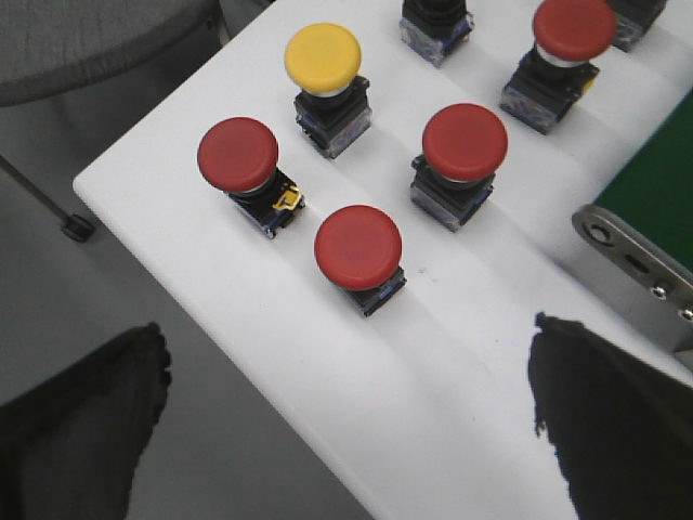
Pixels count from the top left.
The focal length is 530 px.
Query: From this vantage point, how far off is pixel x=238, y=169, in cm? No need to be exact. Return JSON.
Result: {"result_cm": 24}
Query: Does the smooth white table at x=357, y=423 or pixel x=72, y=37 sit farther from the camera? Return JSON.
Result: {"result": "pixel x=72, y=37"}
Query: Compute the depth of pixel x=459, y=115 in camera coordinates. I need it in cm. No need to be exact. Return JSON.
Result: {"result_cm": 24}
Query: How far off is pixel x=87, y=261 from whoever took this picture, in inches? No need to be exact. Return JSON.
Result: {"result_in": 44}
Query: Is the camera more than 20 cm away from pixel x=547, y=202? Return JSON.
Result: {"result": true}
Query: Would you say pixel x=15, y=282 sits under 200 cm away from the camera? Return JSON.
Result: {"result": true}
